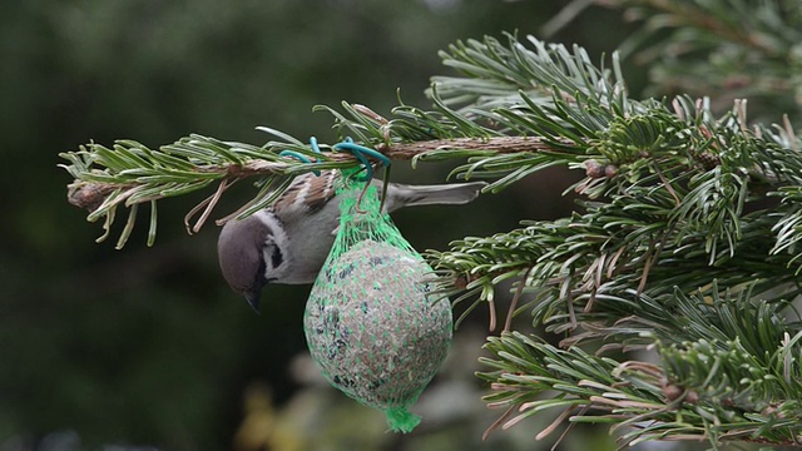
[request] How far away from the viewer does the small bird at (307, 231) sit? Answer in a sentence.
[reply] Judging by eye, the small bird at (307, 231) is 79.1 centimeters from the camera.
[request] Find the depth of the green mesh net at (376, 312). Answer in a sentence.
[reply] Seen from the camera, the green mesh net at (376, 312) lies at a depth of 64.6 centimeters.
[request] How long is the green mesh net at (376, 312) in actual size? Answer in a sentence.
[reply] The actual length of the green mesh net at (376, 312) is close to 10.4 centimeters.
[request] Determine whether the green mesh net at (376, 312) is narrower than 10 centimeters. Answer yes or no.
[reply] yes
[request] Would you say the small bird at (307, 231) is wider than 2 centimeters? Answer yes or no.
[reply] yes
